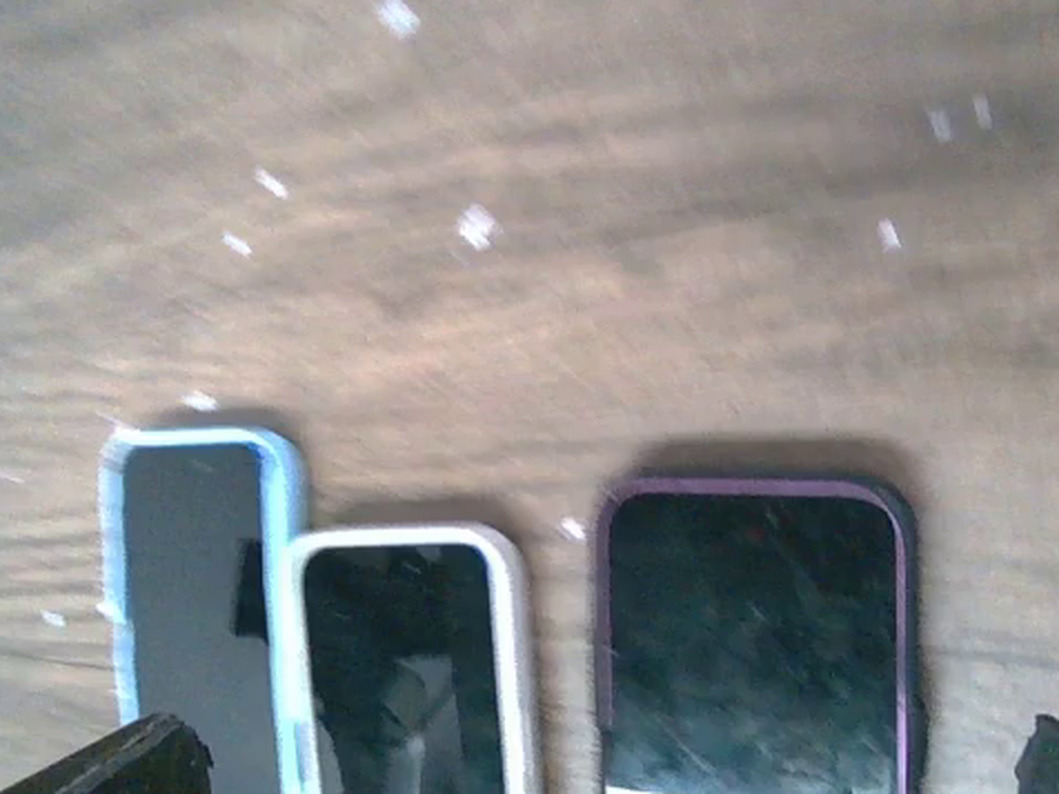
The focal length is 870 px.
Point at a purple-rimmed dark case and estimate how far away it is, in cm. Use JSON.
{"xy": [759, 726], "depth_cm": 20.0}
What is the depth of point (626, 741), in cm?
21.5
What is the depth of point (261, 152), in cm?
26.7
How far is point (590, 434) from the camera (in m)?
0.224
